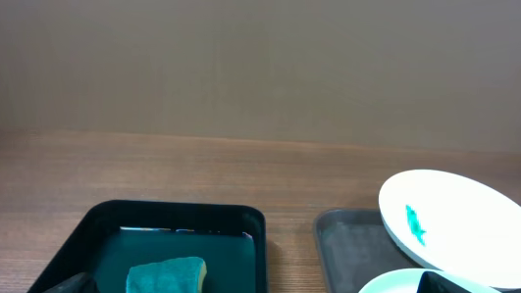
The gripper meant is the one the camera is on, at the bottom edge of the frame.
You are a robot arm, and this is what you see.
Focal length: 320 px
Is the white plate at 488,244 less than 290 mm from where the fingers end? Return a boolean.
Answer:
False
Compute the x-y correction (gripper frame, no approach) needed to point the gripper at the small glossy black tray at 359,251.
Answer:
114 mm to the right; 161 mm down
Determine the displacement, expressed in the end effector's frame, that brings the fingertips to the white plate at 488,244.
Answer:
272 mm to the right; 164 mm down; 231 mm forward
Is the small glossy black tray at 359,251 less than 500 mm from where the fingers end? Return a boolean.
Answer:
True
